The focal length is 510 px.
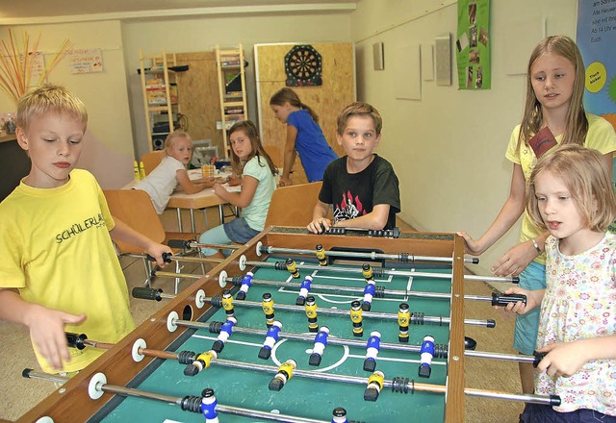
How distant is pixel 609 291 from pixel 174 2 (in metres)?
6.28

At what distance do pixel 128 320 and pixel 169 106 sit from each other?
5400 millimetres

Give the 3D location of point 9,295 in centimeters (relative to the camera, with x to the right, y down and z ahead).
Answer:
(-75, 21, 128)

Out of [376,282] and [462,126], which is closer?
[376,282]

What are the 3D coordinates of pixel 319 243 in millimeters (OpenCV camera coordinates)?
(41, 120, 1906)

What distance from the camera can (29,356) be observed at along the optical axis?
297cm

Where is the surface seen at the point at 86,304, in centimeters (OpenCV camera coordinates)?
(-68, 28, 157)

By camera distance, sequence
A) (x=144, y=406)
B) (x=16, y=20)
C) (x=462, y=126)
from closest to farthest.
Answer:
(x=144, y=406) → (x=462, y=126) → (x=16, y=20)

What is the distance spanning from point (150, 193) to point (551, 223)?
273cm

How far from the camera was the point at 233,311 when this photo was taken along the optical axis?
1.49 metres

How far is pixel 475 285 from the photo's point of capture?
11.4ft

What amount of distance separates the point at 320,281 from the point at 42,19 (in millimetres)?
6746

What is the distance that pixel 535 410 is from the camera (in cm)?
137

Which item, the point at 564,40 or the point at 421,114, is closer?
the point at 564,40

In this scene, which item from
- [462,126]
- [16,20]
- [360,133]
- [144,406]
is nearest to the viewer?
[144,406]

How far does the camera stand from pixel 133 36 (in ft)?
23.4

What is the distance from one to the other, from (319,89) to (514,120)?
3.90 meters

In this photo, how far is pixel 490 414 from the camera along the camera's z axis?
2.14 m

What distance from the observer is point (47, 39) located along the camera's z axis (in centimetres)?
688

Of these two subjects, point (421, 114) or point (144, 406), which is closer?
point (144, 406)

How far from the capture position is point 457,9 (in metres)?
3.62

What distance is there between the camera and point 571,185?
126 centimetres

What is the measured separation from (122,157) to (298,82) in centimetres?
269
